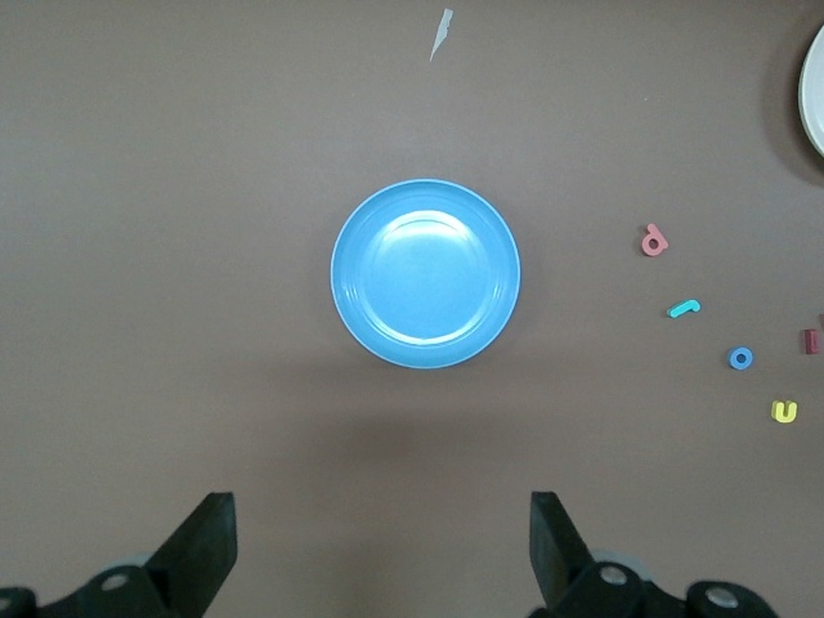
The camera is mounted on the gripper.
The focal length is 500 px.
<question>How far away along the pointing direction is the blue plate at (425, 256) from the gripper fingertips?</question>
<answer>383 mm.</answer>
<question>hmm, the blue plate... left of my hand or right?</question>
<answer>Right.</answer>
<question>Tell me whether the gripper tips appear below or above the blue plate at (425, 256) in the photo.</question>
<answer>Below.</answer>
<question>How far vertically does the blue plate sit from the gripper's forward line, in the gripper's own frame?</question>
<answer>91 mm up.</answer>
